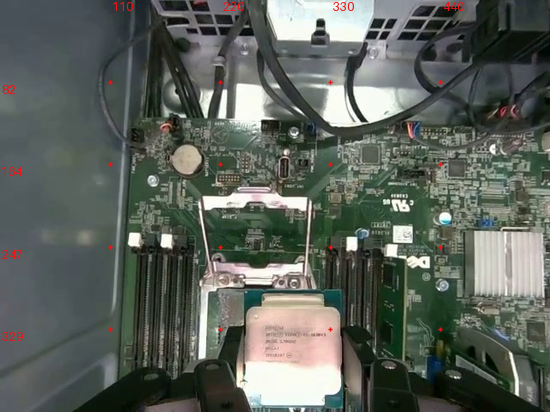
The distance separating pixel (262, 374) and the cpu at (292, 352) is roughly 1.6 centimeters.
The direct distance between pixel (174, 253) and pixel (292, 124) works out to 11.7 centimeters.
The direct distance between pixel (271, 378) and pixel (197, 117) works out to 17.7 centimeters.
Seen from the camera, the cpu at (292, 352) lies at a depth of 15.2 centimeters.
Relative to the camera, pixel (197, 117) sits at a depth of 24.4 centimeters.
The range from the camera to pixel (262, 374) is 15.0 centimeters.
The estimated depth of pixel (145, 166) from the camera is 23.2 centimeters.
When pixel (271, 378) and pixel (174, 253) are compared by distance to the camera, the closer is pixel (271, 378).
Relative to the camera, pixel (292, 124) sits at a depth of 23.2 centimeters.
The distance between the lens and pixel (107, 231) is 21.1 centimeters.
